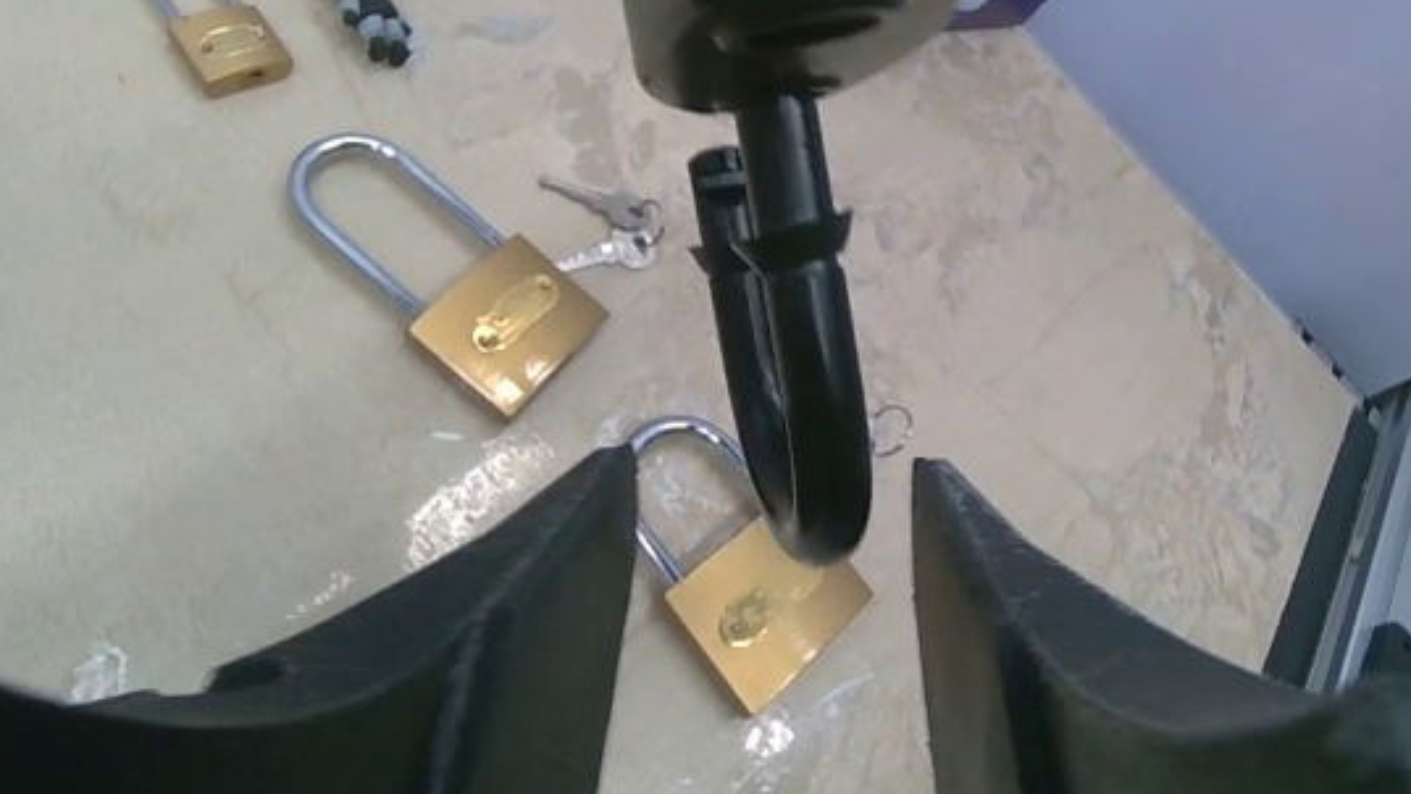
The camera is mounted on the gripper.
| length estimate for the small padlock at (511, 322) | 4 inches |
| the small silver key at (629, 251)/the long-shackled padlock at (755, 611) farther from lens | the small silver key |
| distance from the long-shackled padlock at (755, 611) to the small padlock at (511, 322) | 5 inches |
